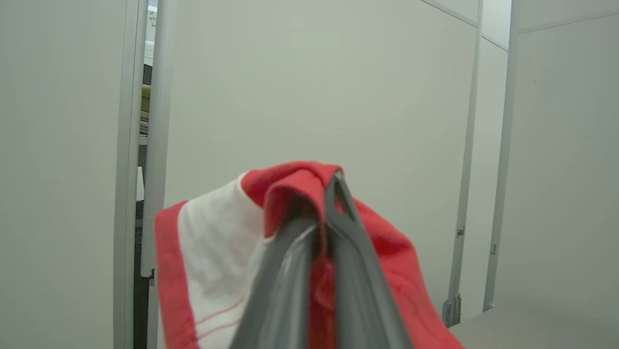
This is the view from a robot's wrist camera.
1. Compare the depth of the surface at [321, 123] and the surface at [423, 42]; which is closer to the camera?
The surface at [321, 123]
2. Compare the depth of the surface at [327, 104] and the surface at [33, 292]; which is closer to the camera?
The surface at [33, 292]
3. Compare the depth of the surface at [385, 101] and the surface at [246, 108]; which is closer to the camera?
The surface at [246, 108]
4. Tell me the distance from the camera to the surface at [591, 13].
Approximately 66.4 centimetres
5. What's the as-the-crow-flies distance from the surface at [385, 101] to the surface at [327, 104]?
Approximately 19.9 centimetres
